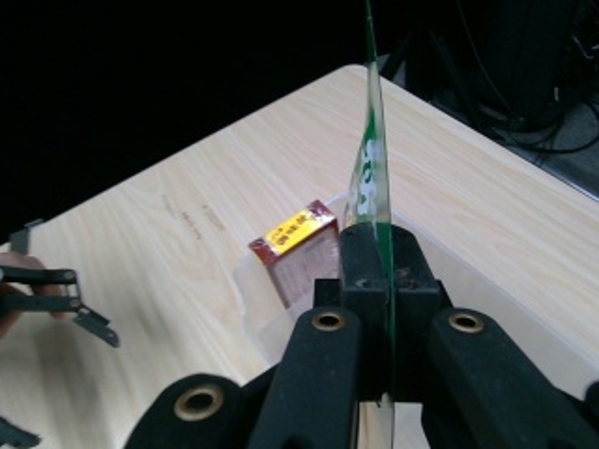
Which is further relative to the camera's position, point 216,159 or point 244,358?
point 216,159

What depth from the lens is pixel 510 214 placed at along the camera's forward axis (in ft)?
1.31

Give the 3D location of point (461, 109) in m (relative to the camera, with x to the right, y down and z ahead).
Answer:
(0.614, -0.437, 1.495)

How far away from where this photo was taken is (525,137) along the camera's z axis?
139.0 centimetres

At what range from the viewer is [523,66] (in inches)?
49.13

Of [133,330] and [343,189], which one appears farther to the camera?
[343,189]

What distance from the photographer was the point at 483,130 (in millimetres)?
1438

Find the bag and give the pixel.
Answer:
(371, 159)

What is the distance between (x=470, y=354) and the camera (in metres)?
0.06

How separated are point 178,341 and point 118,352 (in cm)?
5.8

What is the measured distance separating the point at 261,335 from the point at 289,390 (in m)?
0.26

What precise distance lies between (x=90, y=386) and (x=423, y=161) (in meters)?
0.41

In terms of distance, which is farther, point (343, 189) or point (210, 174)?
point (210, 174)

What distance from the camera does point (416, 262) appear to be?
3.38 inches

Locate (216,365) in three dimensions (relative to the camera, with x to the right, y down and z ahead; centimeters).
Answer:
(-7.2, 12.4, 36.2)

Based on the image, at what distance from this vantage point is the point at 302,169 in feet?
1.64

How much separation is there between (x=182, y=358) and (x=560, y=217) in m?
0.39

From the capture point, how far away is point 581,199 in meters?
0.39

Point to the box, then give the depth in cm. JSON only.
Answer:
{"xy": [298, 249], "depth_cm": 27.6}
